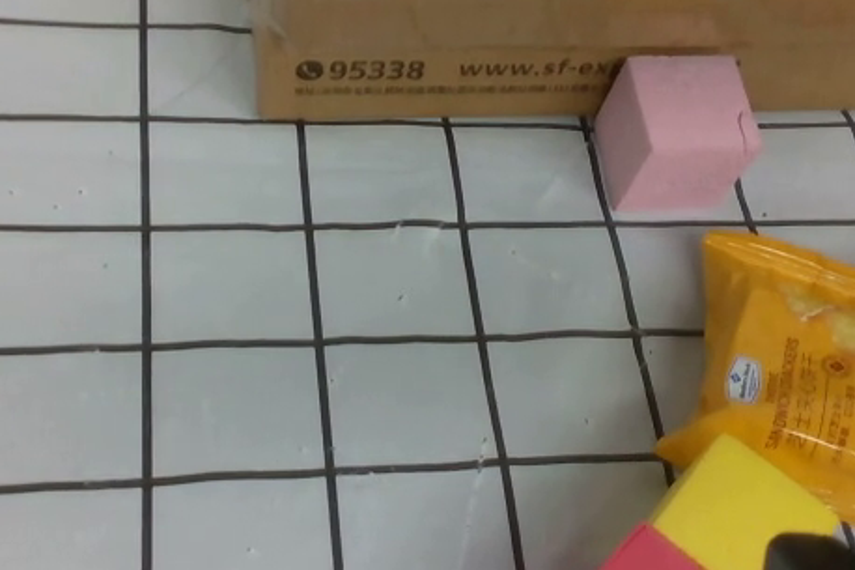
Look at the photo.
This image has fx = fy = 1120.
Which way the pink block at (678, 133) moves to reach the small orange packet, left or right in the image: right.
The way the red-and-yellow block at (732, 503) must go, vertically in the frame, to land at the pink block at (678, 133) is up.
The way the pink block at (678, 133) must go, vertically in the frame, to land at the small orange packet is down.
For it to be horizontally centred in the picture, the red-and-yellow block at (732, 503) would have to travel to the left.
